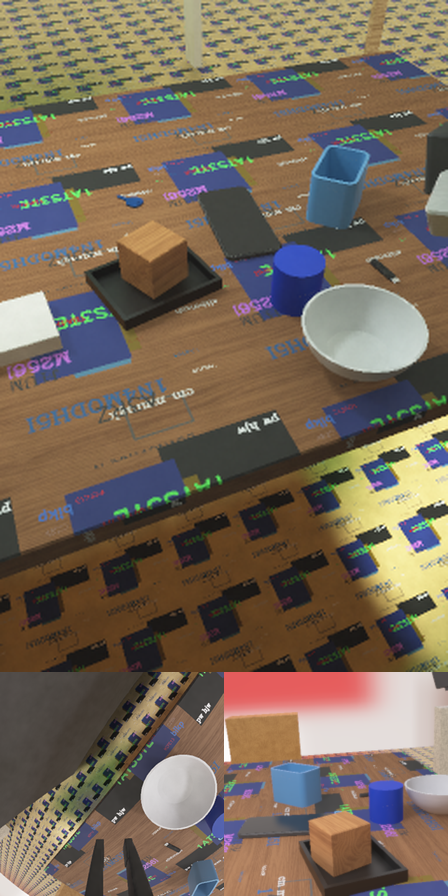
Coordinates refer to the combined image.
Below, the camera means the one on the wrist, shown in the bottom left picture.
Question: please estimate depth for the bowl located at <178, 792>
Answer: 24.6 centimeters

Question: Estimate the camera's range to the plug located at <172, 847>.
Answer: 28.6 centimeters

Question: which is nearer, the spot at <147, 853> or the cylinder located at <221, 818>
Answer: the cylinder located at <221, 818>

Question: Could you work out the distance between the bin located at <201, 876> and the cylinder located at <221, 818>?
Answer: 17.3 centimeters

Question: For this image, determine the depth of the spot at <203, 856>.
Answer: 29.0 centimeters

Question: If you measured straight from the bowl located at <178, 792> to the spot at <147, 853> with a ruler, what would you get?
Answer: 16.8 centimeters

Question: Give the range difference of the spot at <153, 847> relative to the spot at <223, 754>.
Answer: 9.5 centimeters

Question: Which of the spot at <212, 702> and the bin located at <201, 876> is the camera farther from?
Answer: the bin located at <201, 876>

